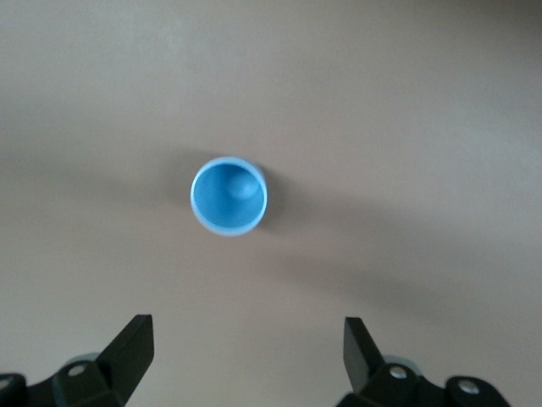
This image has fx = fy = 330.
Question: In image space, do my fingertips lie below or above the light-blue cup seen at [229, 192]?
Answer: Below

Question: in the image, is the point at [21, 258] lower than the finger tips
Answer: No

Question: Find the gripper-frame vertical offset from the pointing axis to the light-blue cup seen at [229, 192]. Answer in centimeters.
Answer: 4.4 cm up

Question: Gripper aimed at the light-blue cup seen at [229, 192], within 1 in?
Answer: No

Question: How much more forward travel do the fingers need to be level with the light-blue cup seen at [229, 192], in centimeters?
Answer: 28.0 cm

